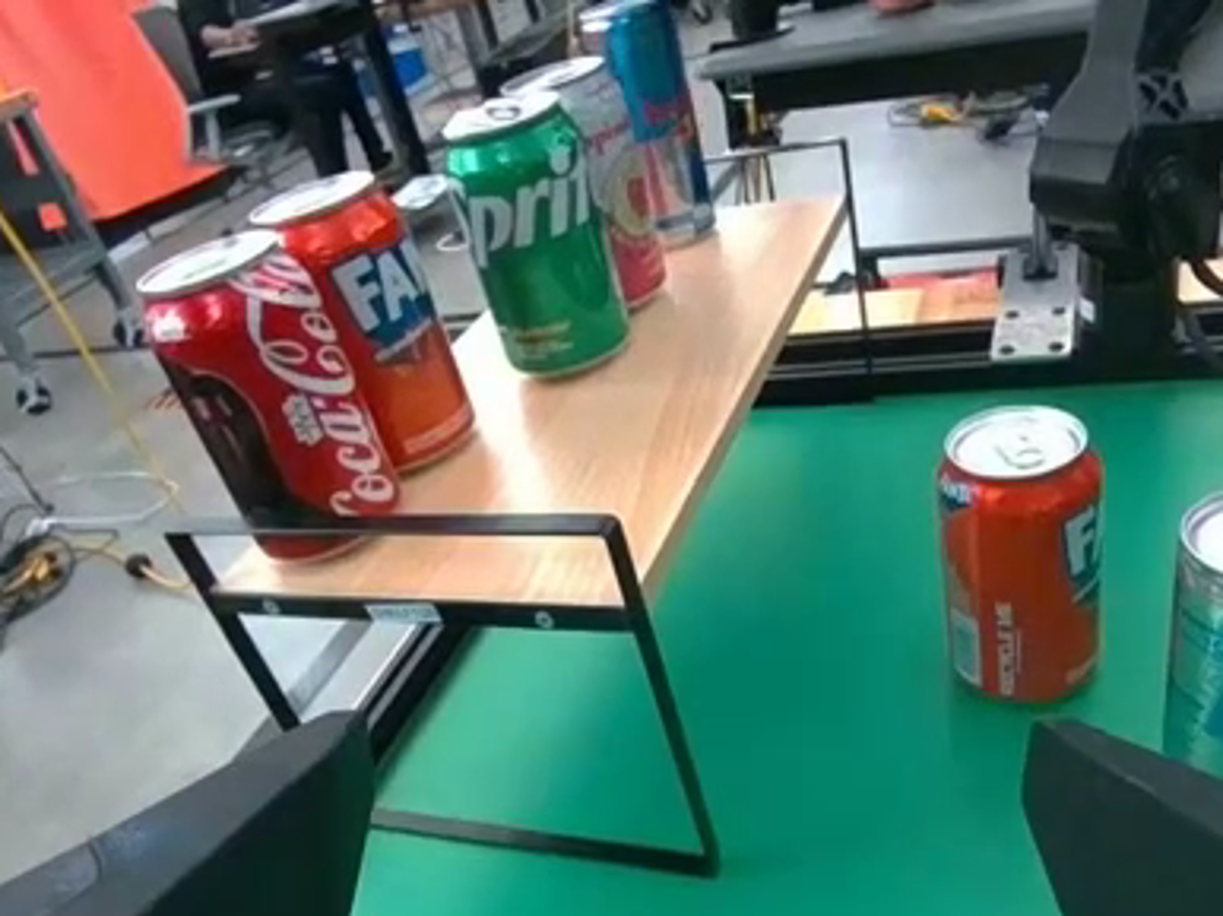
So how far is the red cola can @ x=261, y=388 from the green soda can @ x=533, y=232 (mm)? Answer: 153
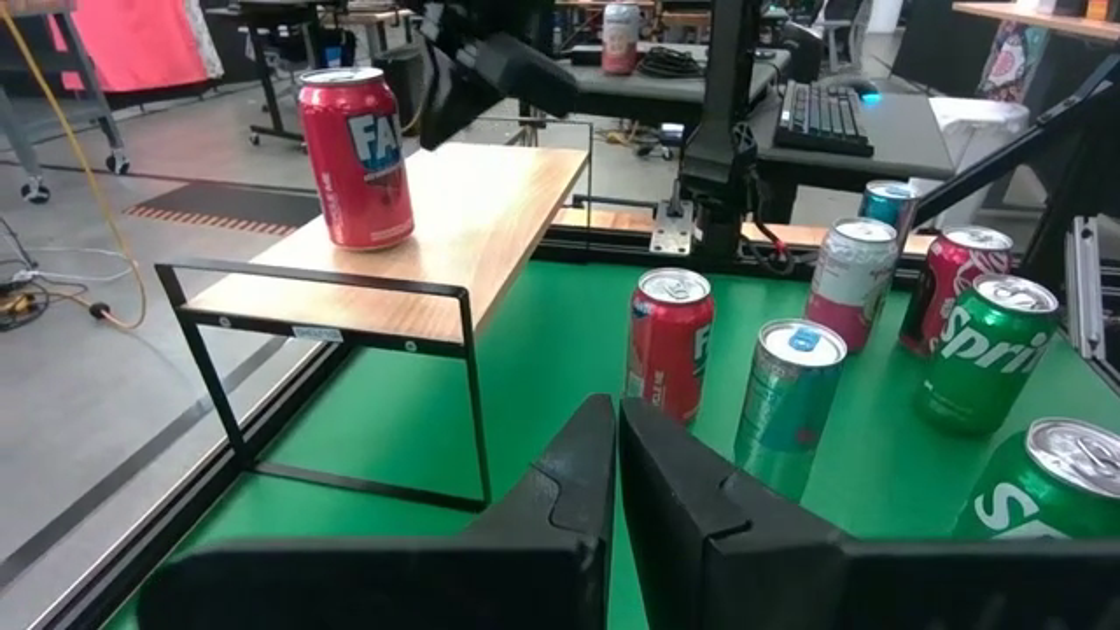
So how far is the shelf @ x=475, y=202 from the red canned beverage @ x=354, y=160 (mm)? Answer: 148
